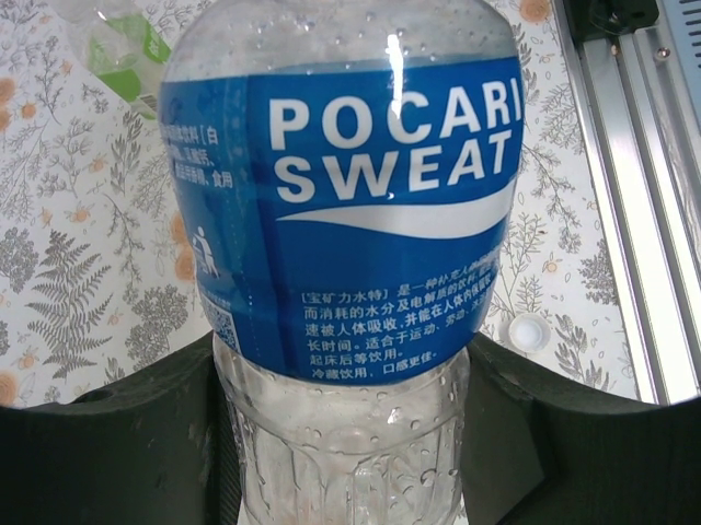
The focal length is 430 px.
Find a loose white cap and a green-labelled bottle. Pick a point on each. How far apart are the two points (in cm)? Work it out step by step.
Loose white cap: at (528, 331), depth ≈ 33.9 cm
Green-labelled bottle: at (121, 49), depth ≈ 35.4 cm
Gap in the image plane ≈ 40.6 cm
Depth gap = 35.4 − 33.9 = 1.5 cm
Straight-line distance = √(gap in the image plane² + depth gap²) = √(40.6² + 1.5²) = 40.6 cm
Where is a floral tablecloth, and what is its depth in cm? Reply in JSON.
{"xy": [77, 284], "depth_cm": 43.4}
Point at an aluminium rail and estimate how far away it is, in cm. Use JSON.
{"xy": [624, 197], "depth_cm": 35.3}
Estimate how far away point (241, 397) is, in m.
0.101
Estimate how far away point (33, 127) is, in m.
0.496
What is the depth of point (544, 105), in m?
0.383
